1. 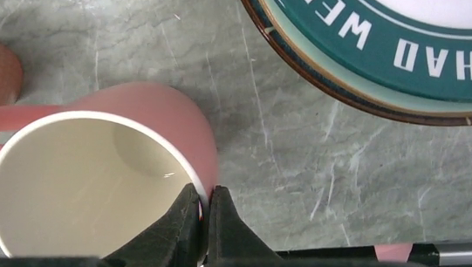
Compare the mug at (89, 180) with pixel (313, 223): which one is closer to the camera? The mug at (89, 180)
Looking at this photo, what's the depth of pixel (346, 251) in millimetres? 252 millimeters
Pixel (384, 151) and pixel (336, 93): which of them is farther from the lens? Pixel (384, 151)
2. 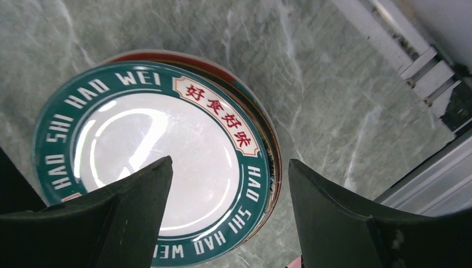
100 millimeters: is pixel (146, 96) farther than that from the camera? Yes
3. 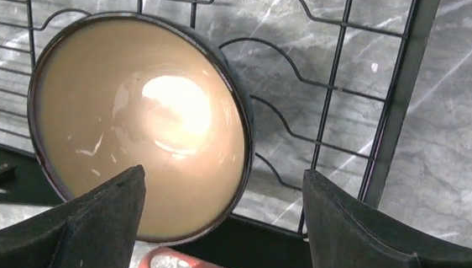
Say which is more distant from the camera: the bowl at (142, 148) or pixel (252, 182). Pixel (252, 182)
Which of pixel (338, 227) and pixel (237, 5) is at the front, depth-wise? Pixel (338, 227)
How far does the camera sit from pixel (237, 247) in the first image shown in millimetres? 83 millimeters
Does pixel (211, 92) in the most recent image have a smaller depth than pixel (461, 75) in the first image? No
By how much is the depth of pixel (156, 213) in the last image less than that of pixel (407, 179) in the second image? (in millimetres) 58 millimeters
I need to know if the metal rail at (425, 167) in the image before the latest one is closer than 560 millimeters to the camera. Yes
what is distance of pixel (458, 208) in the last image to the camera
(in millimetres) 235 millimeters
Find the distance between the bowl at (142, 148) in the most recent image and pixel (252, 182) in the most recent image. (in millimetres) 89 millimeters
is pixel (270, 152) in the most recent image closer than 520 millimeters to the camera Yes
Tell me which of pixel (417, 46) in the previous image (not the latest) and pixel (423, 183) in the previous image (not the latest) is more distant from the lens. Pixel (423, 183) in the previous image (not the latest)
